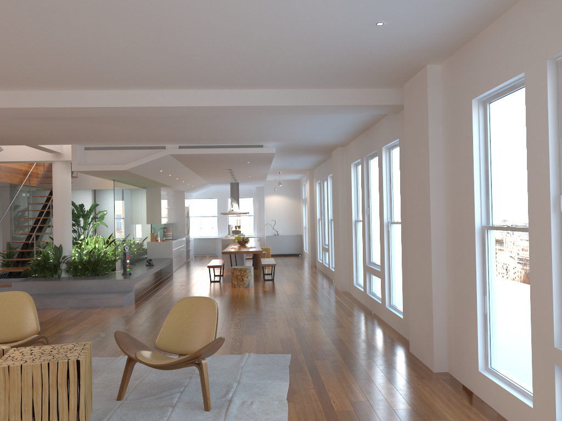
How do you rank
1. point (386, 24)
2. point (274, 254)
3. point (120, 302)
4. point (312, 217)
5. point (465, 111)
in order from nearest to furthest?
1. point (386, 24)
2. point (465, 111)
3. point (120, 302)
4. point (312, 217)
5. point (274, 254)

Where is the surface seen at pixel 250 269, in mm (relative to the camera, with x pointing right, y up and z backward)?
(-621, -1213, -9915)

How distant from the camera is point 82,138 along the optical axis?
24.9ft

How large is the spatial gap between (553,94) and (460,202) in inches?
54.3

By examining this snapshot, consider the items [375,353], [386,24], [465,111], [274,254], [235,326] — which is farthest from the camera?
[274,254]

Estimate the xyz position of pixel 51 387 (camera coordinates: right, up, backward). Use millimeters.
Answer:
(-1507, -1165, -3194)

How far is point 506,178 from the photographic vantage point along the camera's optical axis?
355cm

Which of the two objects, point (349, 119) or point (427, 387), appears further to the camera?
point (349, 119)

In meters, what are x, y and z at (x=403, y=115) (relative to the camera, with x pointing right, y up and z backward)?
(1.40, 1.08, -5.55)

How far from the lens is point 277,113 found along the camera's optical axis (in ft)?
18.4

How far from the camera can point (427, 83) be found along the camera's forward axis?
443cm

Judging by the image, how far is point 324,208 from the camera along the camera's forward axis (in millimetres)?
12232

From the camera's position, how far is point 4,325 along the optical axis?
4751mm

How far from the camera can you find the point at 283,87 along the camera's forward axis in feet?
16.8

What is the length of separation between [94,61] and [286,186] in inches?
541

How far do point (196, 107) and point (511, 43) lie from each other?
3.14m

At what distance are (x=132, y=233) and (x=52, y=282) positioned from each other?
3030mm

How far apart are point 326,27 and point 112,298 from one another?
6.20 metres

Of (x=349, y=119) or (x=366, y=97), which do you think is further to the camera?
(x=349, y=119)

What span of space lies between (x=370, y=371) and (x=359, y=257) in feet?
13.1

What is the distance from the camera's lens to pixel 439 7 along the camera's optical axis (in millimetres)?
3198

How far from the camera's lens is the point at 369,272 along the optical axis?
24.1 ft

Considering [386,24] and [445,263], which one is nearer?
[386,24]
